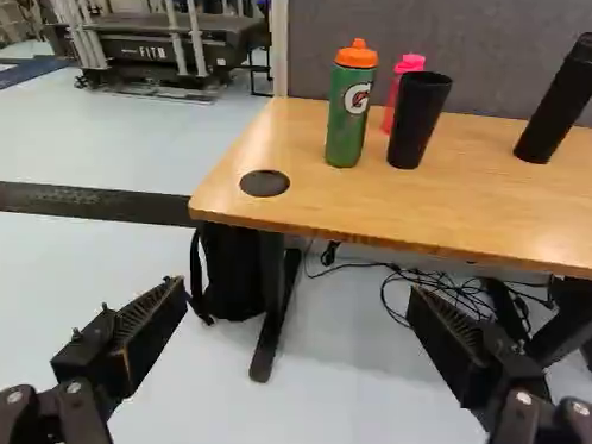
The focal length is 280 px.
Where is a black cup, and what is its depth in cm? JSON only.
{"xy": [416, 122], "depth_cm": 52.1}
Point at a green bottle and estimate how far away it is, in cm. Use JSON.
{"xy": [351, 111], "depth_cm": 50.5}
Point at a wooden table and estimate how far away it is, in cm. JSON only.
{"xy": [476, 195], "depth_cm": 52.1}
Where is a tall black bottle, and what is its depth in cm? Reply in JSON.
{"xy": [567, 100], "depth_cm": 54.1}
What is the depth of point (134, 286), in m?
1.19
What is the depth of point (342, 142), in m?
0.55
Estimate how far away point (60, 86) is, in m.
3.22
